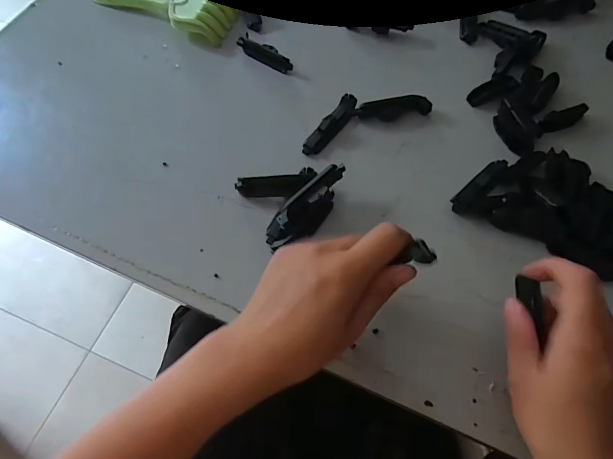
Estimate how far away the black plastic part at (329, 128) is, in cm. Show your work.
Edges: (355, 97), (305, 155)
Actual size ≈ 7.4 cm
Size in pixels = sqrt((355 - 305)^2 + (155 - 97)^2) = 77 px
Focal length ≈ 390 px
Distance from the camera = focal length * actual size / size in pixels = 390 * 7.4 / 77 = 37.5 cm
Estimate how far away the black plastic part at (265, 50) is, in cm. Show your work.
Edges: (238, 39), (292, 68)
Actual size ≈ 6.7 cm
Size in pixels = sqrt((292 - 238)^2 + (68 - 39)^2) = 61 px
Distance from the camera = focal length * actual size / size in pixels = 390 * 6.7 / 61 = 42.8 cm
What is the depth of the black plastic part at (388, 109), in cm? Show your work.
Edges: (355, 115), (431, 102)
Actual size ≈ 7.5 cm
Size in pixels = sqrt((431 - 355)^2 + (115 - 102)^2) = 77 px
Distance from the camera = focal length * actual size / size in pixels = 390 * 7.5 / 77 = 38.0 cm
